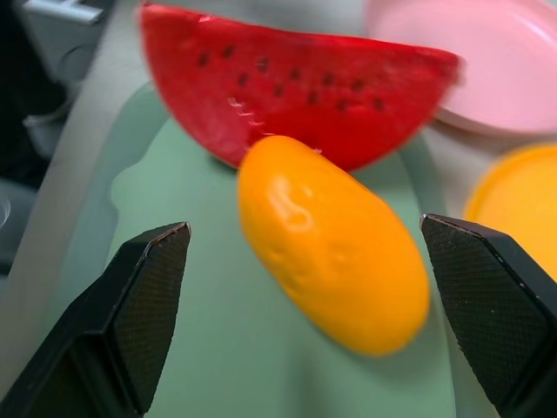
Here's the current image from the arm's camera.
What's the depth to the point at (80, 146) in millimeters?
212 millimetres
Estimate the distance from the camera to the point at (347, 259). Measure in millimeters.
132 millimetres
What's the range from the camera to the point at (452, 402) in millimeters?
154 millimetres
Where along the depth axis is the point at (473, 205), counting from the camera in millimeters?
202 millimetres
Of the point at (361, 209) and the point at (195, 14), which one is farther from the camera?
The point at (195, 14)
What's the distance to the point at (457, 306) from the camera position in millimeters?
83 millimetres
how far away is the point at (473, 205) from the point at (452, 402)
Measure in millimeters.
109 millimetres
